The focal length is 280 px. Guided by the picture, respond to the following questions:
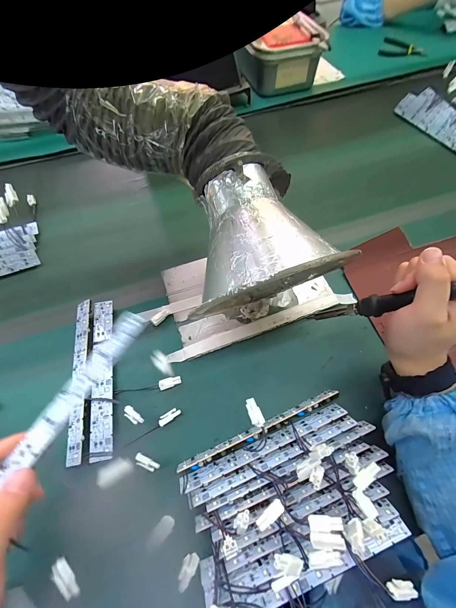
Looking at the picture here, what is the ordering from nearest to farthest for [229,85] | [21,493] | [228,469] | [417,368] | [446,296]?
[21,493]
[446,296]
[417,368]
[228,469]
[229,85]

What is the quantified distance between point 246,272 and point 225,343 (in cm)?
15.8

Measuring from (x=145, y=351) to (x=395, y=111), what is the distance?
2.489 ft

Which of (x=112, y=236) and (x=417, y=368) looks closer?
(x=417, y=368)

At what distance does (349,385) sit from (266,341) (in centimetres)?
11.3

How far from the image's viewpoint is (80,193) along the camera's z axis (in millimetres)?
547

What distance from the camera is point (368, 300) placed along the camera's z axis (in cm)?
27.6

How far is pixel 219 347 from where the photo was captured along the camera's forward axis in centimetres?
35.9

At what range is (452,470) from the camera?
250 millimetres

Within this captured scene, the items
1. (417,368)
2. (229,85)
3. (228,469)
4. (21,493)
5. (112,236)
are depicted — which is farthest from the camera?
(229,85)

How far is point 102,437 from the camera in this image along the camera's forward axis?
0.306 m

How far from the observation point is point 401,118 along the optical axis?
0.635 meters

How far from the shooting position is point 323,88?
0.703m

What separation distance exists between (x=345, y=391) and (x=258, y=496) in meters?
0.152

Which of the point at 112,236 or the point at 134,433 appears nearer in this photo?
the point at 134,433

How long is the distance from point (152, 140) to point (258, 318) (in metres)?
0.233

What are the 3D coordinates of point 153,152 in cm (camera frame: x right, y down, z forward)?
(-7.6, -15.3, 28.3)

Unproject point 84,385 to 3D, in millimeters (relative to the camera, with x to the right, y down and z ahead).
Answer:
(-123, 70, 239)

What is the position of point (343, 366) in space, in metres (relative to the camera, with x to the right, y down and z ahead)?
(0.147, 0.079, 0.354)

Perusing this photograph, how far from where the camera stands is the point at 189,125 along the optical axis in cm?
26.1

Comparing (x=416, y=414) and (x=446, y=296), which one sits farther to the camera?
(x=416, y=414)

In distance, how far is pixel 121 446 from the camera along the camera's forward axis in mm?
304

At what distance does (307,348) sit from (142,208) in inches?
14.86
